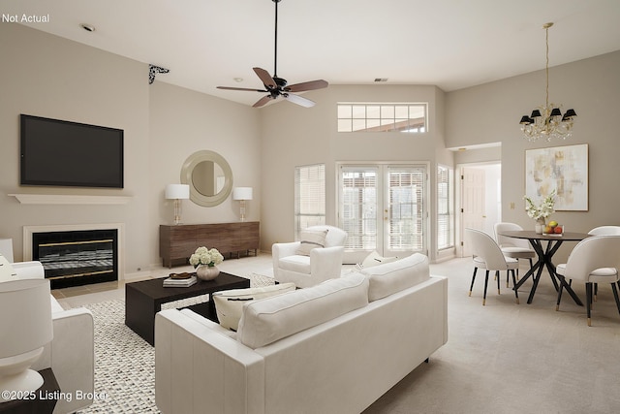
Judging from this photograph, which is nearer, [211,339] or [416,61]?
[211,339]

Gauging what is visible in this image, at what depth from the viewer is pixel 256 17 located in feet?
13.4

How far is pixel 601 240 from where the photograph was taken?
10.9 feet

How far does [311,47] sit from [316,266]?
3139mm

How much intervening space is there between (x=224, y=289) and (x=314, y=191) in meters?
3.80

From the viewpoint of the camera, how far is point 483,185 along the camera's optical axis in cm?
761

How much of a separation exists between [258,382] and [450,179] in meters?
6.84

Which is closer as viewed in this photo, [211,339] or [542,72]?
[211,339]

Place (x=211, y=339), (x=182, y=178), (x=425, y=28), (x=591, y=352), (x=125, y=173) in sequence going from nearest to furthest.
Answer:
(x=211, y=339), (x=591, y=352), (x=425, y=28), (x=125, y=173), (x=182, y=178)

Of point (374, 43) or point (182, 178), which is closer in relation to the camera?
point (374, 43)

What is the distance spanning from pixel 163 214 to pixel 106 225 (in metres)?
1.31

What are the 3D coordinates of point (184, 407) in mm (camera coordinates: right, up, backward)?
(-588, -940, -1573)

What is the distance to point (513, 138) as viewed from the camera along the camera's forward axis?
6.11 metres

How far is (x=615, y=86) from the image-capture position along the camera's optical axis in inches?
201

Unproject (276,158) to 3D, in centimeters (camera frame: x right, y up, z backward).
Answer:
(-75, 109, -757)

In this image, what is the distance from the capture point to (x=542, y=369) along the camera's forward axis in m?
2.43

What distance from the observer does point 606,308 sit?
3.78m

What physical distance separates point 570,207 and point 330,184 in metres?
4.02

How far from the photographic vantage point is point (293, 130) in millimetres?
7168

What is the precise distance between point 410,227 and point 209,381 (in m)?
5.71

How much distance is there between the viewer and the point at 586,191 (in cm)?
536

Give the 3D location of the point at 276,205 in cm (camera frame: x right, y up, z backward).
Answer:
(-76, 4, -759)

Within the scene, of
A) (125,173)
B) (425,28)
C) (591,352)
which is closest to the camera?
(591,352)
